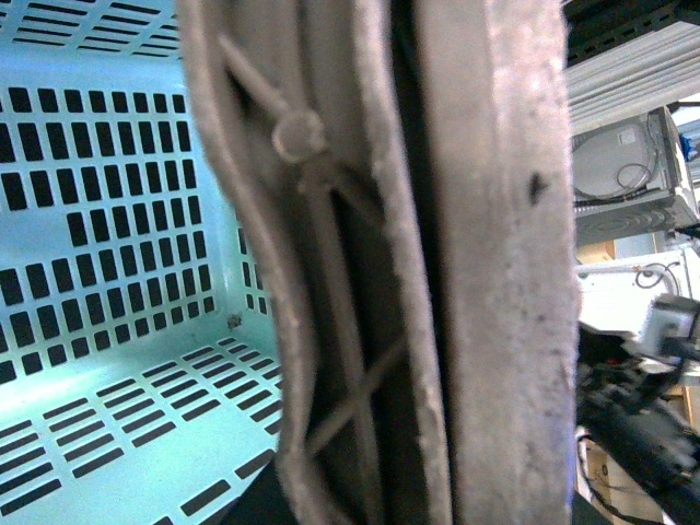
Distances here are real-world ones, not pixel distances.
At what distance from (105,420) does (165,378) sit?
0.048 meters

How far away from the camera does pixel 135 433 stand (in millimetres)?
253

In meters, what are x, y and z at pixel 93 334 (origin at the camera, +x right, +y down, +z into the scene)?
(-0.170, 0.044, 0.288)

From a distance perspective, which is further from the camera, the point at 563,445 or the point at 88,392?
the point at 88,392

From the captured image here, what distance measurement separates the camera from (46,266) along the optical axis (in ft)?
0.859

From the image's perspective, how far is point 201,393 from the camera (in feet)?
0.948

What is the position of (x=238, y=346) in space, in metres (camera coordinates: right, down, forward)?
(-0.088, 0.063, 0.348)

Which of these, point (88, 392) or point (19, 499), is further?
point (88, 392)

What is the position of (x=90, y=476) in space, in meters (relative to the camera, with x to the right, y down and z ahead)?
(-0.134, 0.108, 0.223)

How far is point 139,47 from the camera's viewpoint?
0.807 feet

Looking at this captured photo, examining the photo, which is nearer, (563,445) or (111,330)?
(563,445)

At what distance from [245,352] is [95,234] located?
13.4cm

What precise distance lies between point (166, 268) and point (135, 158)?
7.9cm

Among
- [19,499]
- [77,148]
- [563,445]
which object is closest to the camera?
[563,445]

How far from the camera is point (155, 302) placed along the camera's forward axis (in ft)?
1.029

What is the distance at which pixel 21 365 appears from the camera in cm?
26.2

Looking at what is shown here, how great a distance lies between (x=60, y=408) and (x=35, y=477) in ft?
0.193

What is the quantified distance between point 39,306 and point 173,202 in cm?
10.5

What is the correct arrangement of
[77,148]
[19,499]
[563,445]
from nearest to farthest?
[563,445]
[19,499]
[77,148]

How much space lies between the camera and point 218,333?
354mm

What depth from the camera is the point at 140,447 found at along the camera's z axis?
242 mm

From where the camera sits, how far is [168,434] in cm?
25.2
